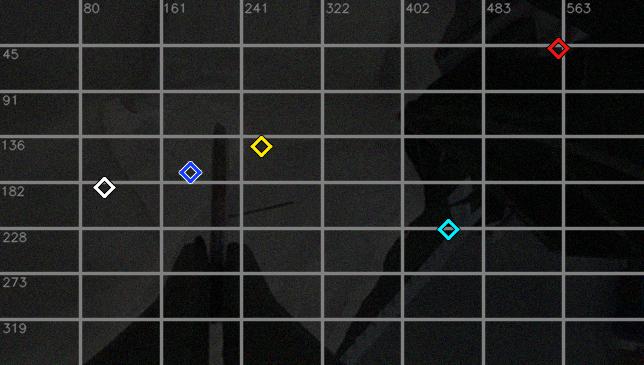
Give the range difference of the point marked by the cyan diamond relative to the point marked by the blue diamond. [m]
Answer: 0.219 metres.
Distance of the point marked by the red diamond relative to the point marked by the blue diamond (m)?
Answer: 0.448 metres.
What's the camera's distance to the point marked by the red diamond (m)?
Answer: 0.600 metres.
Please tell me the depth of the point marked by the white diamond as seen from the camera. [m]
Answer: 0.223 metres.
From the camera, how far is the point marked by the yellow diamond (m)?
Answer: 0.299 metres.
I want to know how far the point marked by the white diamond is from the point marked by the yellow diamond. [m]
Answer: 0.092 metres.
